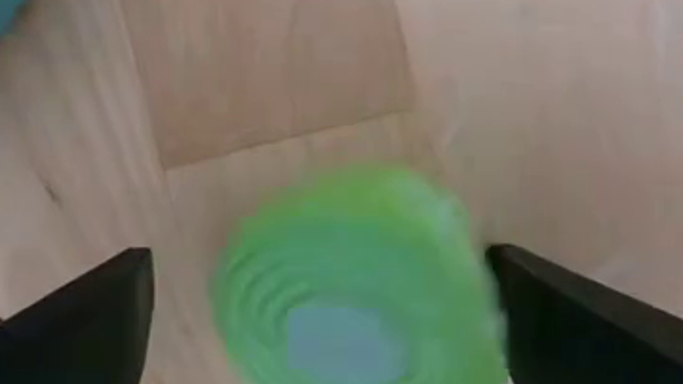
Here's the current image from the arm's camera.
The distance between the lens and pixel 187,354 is 11.2 cm.
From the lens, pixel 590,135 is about 10.2 cm away.
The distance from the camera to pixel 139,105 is 10.4 cm.
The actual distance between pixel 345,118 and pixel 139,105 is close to 3.5 cm.
